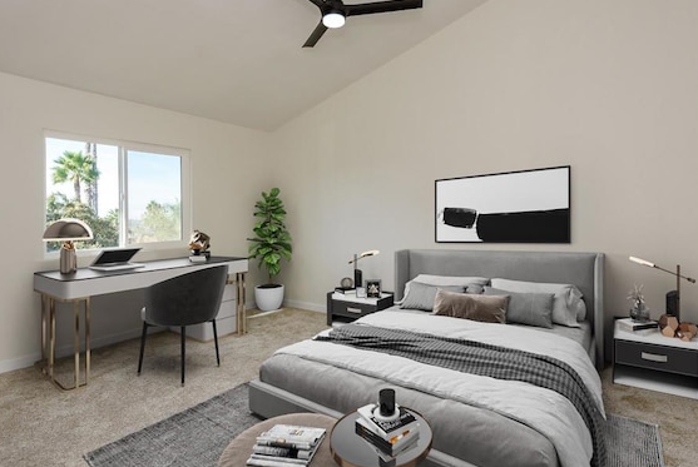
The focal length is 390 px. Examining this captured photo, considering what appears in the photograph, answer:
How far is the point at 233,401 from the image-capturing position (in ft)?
9.07

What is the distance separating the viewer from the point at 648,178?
10.5ft

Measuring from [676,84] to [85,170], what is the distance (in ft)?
17.5

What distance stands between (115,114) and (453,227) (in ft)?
12.3

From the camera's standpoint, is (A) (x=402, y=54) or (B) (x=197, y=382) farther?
(A) (x=402, y=54)

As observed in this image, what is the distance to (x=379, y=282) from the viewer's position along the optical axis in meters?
4.37

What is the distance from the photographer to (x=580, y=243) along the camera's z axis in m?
3.52

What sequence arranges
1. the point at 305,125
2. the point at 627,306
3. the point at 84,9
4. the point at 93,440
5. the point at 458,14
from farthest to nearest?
the point at 305,125 → the point at 458,14 → the point at 627,306 → the point at 84,9 → the point at 93,440

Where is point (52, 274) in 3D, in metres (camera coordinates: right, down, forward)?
(-2.55, 0.35, 3.31)

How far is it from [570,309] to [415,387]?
1882 millimetres

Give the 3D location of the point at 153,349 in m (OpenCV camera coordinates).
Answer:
(-1.96, 1.17, 3.90)

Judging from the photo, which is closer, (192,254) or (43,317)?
(43,317)

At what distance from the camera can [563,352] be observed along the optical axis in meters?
2.37

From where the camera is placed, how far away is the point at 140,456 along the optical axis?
2.13m

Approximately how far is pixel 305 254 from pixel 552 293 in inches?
127

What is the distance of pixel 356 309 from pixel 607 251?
244cm

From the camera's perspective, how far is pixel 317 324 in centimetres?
466

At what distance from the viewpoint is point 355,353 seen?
239cm

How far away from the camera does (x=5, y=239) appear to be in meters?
3.31

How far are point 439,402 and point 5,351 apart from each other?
146 inches

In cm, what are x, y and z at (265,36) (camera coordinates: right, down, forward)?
(-81, -190, 368)

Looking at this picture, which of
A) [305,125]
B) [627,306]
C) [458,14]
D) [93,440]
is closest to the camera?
[93,440]

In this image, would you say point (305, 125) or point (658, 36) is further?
point (305, 125)
